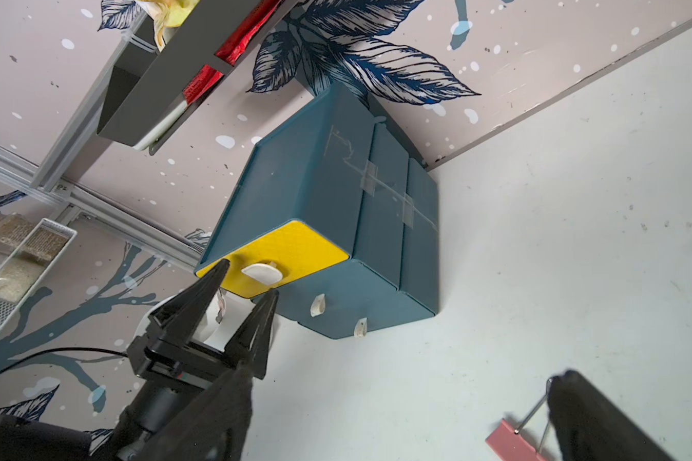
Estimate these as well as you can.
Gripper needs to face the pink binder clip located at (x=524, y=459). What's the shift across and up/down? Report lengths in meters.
0.107 m right / 0.236 m down
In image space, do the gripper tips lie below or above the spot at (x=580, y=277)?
below
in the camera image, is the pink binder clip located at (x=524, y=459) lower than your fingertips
yes
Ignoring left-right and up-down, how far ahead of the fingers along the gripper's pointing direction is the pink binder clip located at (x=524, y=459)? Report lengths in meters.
0.107 m
